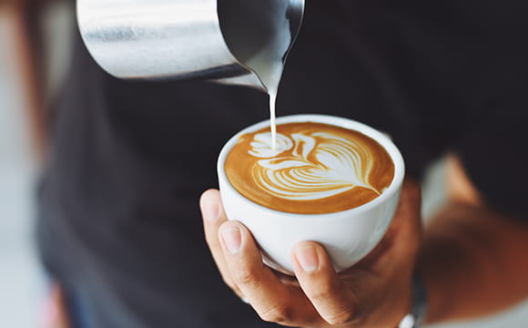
closer one? the cup rim / the white ceramic cup
Answer: The white ceramic cup.
How much distance lies between the white ceramic cup at (x=316, y=228) and the cup rim at (x=330, y=121), point to point?
Answer: 10.8 cm.
In this picture, how far from the camera is the spot at (x=116, y=56)?
Answer: 41.4 cm.
Which is the closer of the two, the spot at (x=155, y=262) or the spot at (x=330, y=138)?
Answer: The spot at (x=330, y=138).
What's the z-distance of the spot at (x=194, y=169) from the camera?
Answer: 59.1 cm.
Distance from the spot at (x=116, y=56) to the spot at (x=194, y=169)?
Answer: 19.0 cm.
